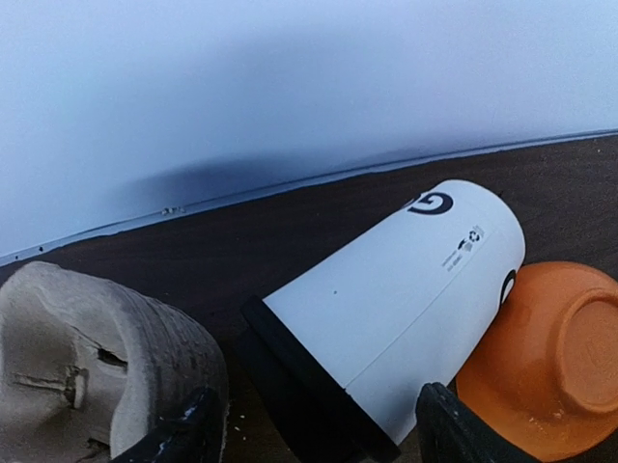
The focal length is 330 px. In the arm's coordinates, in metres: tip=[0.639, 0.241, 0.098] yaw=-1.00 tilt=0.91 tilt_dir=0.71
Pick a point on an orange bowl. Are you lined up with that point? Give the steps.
Orange bowl: pixel (539, 376)
Where the gripper would land if lowered vertically: (318, 405)
Gap right in the picture ~ 0.087 m
Gap up in the picture ~ -0.001 m
Picture right, in the arm's axes = (cos(yaw), sin(yaw)) = (cos(-1.00), sin(-1.00)) = (0.540, -0.841)
Picture up, in the arm's axes = (-sin(yaw), cos(yaw)) = (0.841, 0.540)
Move = gap right * picture right + gap up * picture up = 0.087 * (0.540, -0.841) + (-0.001) * (0.841, 0.540) = (0.046, -0.074) m
New position = tip + move = (0.639, 0.241) + (0.046, -0.074) = (0.685, 0.167) m
Distance to move = sqrt(0.046**2 + (-0.074)**2) = 0.087 m
Lined up (within 0.02 m)? 0.087 >= 0.02, so no
